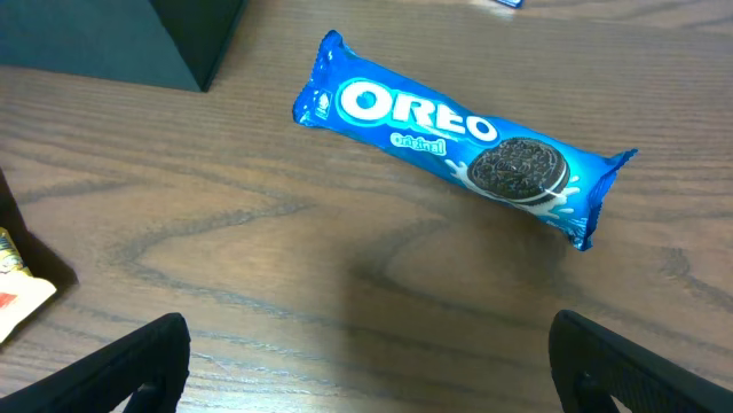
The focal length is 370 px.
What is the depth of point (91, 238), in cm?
21.3
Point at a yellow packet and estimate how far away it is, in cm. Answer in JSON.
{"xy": [26, 290], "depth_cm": 18.6}
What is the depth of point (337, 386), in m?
0.183
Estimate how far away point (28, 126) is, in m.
0.244
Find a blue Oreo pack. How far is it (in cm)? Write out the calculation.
Position in the image: (520, 168)
Endpoints: (314, 67), (602, 197)
Apparent span = √((602 - 314)² + (197 - 67)²) = 316 px
Actual span ≈ 16.9 cm
Depth = focal length · actual span / apparent span = 370 · 16.9 / 316 = 19.8 cm
